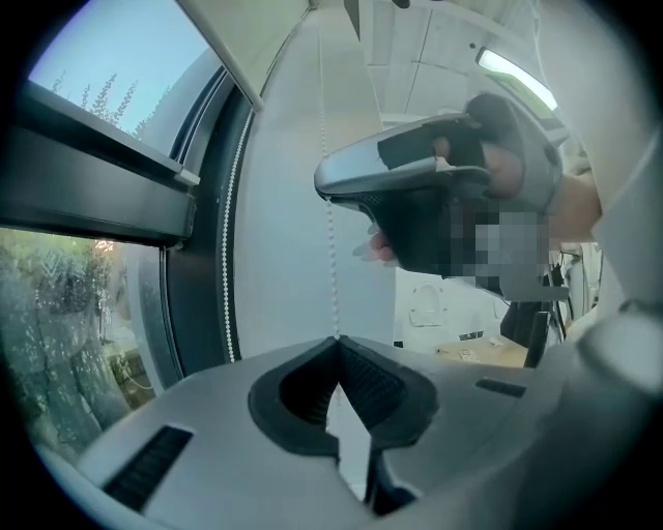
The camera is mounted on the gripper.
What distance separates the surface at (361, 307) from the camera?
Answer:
Approximately 19.2 cm.
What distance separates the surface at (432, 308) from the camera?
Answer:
Approximately 131.3 cm.
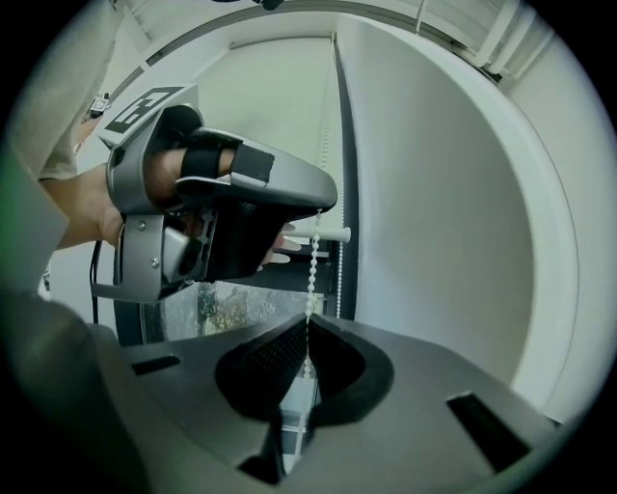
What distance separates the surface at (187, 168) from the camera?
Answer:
Approximately 7.8 cm.
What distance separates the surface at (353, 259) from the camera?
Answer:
Approximately 23.9 cm.
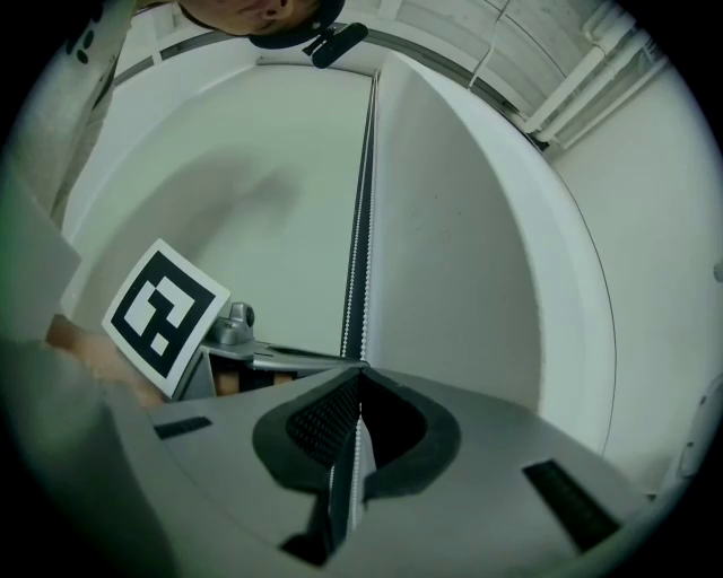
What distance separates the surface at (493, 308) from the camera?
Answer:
Approximately 7.3 cm.
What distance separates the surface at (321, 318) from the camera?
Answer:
Approximately 21.7 cm.
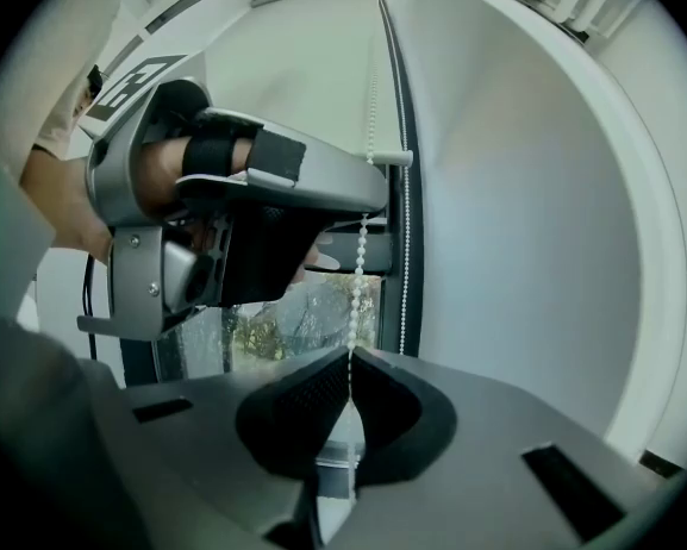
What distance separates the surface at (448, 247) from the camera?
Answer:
Approximately 17.0 cm.
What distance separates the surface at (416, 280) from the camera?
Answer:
Approximately 23.2 cm.
